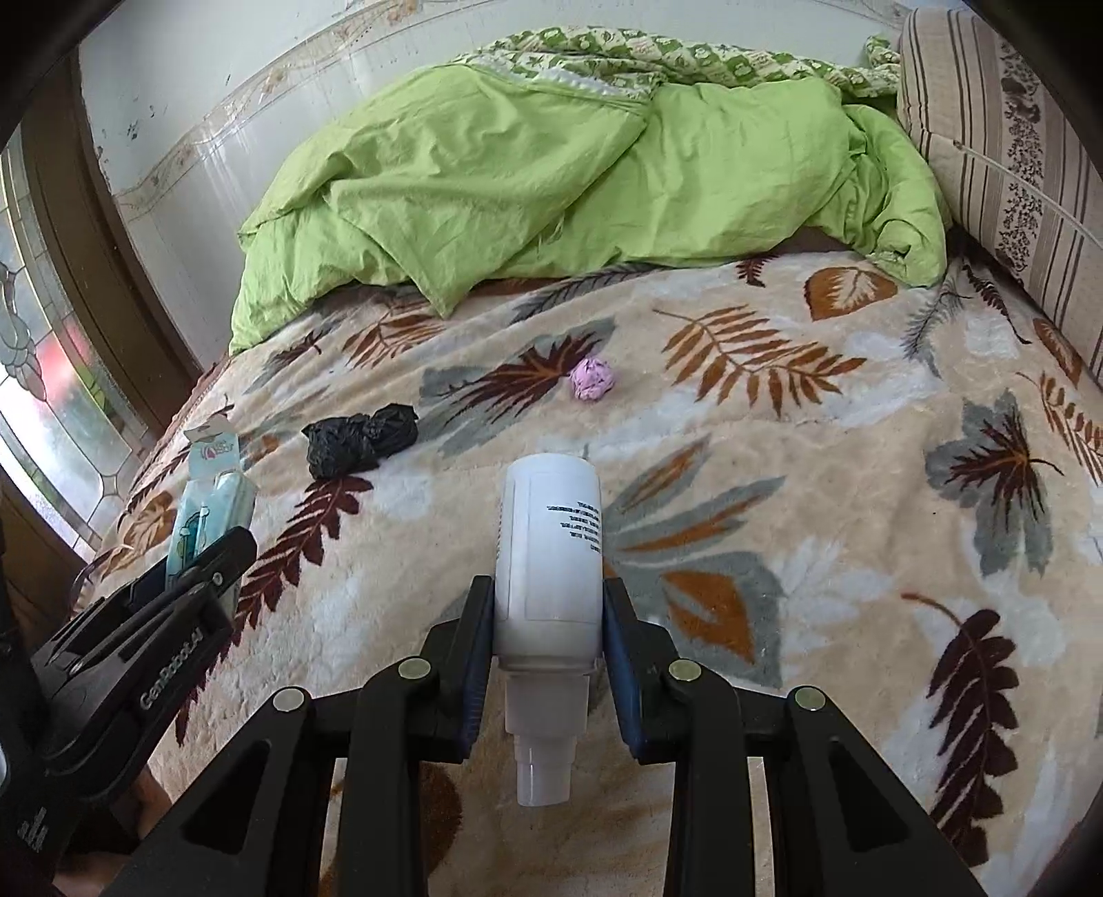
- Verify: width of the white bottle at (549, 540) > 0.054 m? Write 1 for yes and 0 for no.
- 0
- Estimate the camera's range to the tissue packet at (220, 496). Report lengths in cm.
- 15.3 cm
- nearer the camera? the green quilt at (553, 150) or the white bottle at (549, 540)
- the white bottle
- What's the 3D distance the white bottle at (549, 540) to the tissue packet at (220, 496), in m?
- 0.157 m
